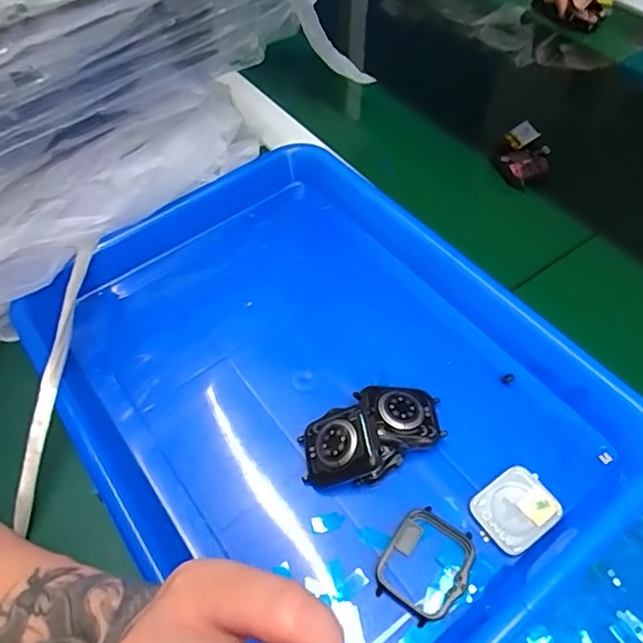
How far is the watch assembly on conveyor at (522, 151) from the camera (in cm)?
43.3
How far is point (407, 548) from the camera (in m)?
0.263
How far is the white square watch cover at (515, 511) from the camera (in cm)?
27.6
